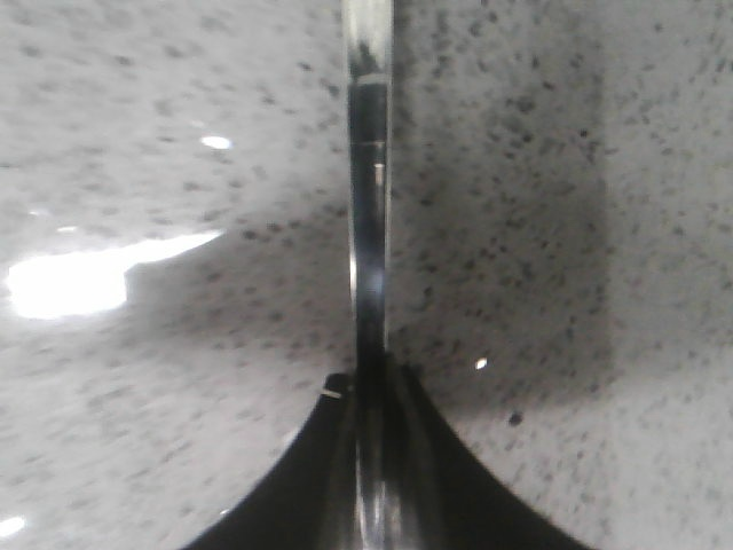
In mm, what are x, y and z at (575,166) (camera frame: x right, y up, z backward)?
(43, 19, -114)

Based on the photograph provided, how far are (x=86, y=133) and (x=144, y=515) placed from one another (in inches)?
3.51

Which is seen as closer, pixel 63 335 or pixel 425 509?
pixel 425 509

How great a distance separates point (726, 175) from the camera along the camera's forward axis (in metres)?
0.116

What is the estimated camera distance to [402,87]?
107 millimetres

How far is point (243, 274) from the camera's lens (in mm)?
118

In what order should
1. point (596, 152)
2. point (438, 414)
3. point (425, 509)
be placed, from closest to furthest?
point (425, 509) → point (438, 414) → point (596, 152)

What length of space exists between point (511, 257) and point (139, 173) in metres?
0.077

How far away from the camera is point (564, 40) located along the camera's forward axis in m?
0.106

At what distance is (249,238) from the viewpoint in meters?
0.116

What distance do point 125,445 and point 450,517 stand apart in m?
0.091

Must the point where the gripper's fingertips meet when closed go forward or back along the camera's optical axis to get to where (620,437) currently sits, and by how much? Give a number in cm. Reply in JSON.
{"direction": "forward", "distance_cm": 1.9}

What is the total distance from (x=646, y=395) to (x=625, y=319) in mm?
21

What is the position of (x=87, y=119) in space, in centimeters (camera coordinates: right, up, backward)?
(-5.2, 2.7, -10.7)

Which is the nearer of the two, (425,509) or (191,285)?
(425,509)

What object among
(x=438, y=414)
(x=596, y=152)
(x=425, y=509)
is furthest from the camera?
(x=596, y=152)

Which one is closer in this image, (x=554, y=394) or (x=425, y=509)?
(x=425, y=509)

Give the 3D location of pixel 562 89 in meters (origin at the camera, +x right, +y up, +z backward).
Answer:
(0.038, 0.033, -0.109)

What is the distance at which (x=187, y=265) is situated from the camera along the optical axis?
0.117 metres

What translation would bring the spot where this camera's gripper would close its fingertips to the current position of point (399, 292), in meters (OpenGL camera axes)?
(0.005, 0.025, -0.004)

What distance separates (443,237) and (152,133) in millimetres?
61

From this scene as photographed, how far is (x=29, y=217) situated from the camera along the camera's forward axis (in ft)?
0.368

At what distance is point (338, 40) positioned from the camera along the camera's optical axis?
10.4cm

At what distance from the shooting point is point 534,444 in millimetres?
135

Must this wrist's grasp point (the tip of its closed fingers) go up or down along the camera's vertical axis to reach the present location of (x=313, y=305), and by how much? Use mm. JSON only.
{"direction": "up", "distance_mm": 23}

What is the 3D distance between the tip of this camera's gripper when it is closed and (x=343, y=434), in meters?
0.030

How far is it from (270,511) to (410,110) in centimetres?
7.4
